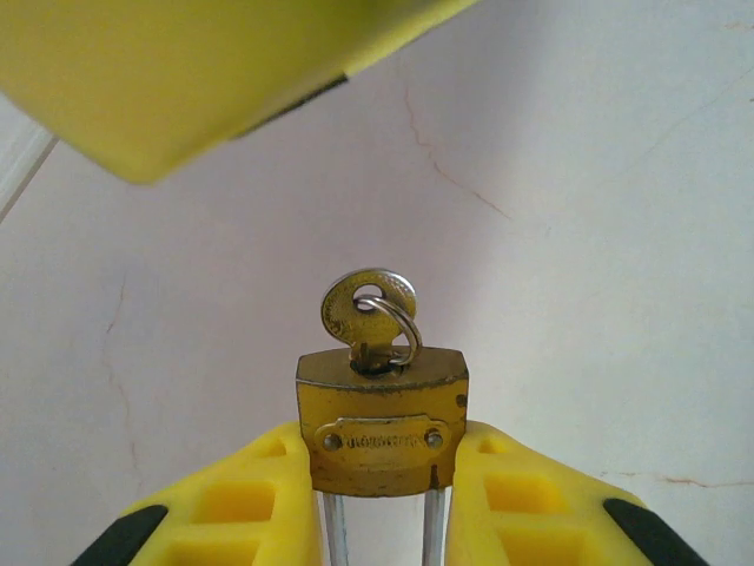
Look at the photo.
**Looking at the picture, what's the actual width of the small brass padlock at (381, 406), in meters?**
0.030 m.

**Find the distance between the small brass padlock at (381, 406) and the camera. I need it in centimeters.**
7.9 cm.

